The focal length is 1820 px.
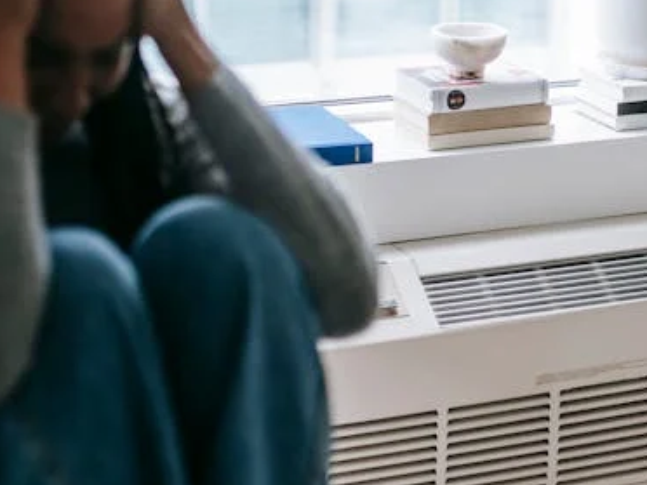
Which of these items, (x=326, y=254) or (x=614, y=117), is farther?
(x=614, y=117)

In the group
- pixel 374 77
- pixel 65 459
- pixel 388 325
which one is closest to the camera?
pixel 65 459

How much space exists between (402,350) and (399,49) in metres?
0.67

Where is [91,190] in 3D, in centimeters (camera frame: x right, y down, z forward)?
(-16, -4, 128)

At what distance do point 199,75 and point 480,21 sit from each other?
5.61 ft

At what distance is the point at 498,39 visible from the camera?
2537 millimetres

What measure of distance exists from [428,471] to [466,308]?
23 centimetres

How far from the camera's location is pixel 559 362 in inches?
98.9

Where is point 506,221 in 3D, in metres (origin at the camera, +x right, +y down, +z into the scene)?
(0.26, -0.03, 2.62)

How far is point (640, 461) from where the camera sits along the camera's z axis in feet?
8.58

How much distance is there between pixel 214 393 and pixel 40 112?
0.22 meters

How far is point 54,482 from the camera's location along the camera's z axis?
114cm

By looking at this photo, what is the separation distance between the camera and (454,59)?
254 cm

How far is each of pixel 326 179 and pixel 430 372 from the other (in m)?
1.14

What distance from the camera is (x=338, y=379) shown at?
2.38 m

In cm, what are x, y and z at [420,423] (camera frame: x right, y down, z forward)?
(13, 25, 246)

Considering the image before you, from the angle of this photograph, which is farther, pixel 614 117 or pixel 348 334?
pixel 614 117

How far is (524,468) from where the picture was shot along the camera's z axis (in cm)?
255

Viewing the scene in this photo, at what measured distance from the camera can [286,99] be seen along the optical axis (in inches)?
109

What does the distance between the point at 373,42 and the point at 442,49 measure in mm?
363

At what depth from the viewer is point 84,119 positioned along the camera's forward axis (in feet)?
4.20

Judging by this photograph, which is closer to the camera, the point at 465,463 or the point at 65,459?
the point at 65,459

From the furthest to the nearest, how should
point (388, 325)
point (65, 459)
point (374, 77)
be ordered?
point (374, 77)
point (388, 325)
point (65, 459)
